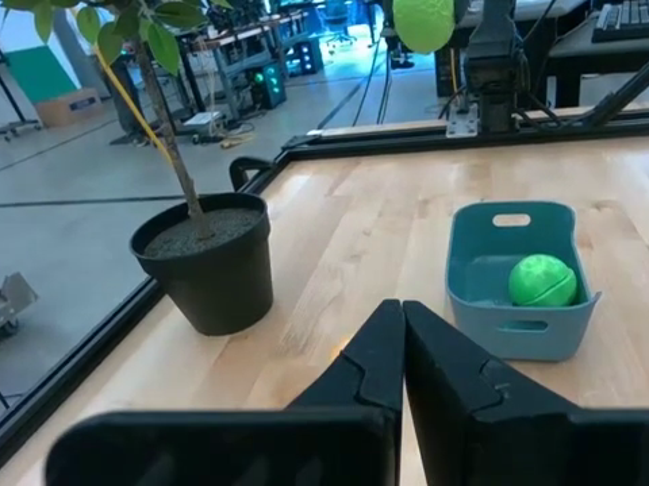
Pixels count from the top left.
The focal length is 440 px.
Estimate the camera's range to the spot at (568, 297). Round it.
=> Looks like 31 centimeters.
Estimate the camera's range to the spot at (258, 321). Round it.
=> Looks like 42 centimeters.
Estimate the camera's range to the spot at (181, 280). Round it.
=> Looks like 36 centimeters.
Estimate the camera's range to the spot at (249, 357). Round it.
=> Looks like 38 centimeters.
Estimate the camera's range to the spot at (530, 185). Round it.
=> Looks like 54 centimeters.
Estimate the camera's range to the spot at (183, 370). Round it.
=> Looks like 38 centimeters.
